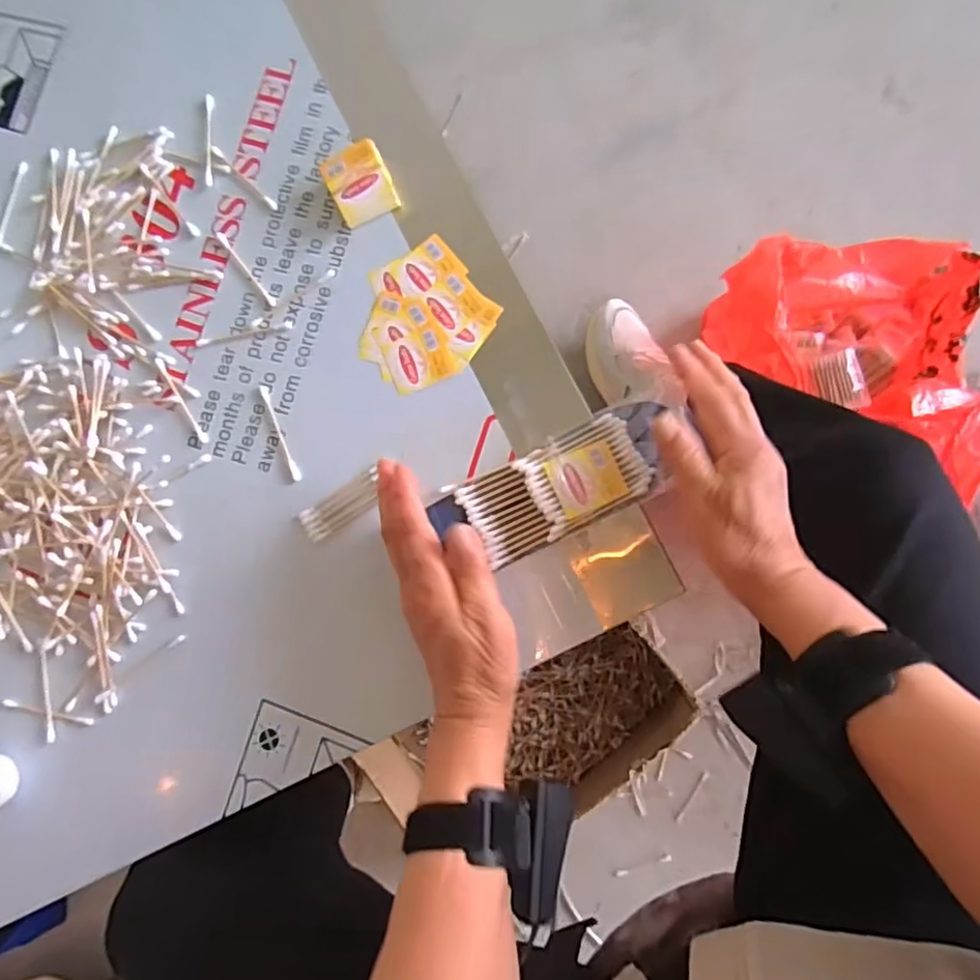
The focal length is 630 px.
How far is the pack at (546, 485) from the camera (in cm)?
41.2
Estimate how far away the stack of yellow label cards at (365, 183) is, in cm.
44.3
